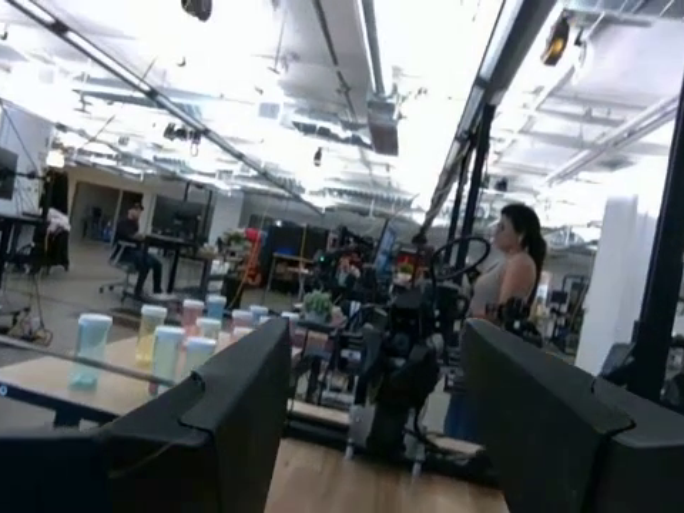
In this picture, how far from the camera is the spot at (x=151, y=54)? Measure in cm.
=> ~431 centimeters
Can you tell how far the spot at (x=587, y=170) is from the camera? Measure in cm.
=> ~457 centimeters
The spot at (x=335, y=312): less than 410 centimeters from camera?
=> yes
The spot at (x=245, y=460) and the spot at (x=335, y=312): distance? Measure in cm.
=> ~194 centimeters
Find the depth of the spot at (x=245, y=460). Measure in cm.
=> ~7 centimeters
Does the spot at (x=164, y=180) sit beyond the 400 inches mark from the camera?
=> no
